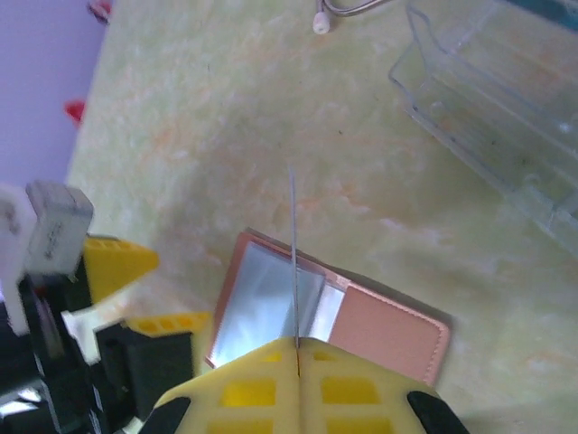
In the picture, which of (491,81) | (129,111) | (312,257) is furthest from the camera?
(129,111)

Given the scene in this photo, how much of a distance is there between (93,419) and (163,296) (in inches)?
5.69

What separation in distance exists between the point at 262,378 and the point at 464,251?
138 millimetres

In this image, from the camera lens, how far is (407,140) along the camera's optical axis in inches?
7.90

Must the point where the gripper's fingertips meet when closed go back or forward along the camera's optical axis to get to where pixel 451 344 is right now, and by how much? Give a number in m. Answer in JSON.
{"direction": "forward", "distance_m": 0.077}

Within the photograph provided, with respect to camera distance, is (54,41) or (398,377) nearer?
(398,377)

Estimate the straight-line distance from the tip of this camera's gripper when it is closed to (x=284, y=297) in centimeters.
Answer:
14.0

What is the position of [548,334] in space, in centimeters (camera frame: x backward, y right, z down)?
(-14.7, 10.9, 4.9)

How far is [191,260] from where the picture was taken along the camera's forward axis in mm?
310

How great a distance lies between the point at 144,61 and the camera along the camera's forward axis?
43.6cm

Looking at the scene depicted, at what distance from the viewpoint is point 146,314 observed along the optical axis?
13.46 inches

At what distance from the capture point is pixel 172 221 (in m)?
0.338

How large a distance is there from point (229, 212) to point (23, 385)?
0.549ft

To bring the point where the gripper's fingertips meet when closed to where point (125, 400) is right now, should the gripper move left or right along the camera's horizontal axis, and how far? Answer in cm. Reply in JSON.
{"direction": "left", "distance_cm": 9.3}

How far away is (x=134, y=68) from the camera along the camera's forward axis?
0.450m

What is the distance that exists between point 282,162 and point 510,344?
6.96 inches

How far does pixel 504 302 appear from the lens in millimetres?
159

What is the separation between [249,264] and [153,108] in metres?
0.246

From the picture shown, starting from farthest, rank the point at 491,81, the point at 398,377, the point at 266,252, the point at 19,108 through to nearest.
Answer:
the point at 19,108 > the point at 266,252 > the point at 491,81 > the point at 398,377

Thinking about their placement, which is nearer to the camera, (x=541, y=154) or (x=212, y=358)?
(x=541, y=154)

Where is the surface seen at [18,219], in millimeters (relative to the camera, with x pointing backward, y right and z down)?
(-175, -137, 1)

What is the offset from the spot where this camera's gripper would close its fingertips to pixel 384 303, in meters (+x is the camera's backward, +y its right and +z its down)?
(-0.099, 0.049, 0.010)

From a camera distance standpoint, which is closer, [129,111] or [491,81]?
[491,81]

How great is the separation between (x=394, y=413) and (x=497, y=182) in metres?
0.146

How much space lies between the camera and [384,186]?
20.5 cm

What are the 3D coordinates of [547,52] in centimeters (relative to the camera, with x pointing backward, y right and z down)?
(-16.3, 12.0, -7.7)

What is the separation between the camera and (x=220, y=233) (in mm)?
291
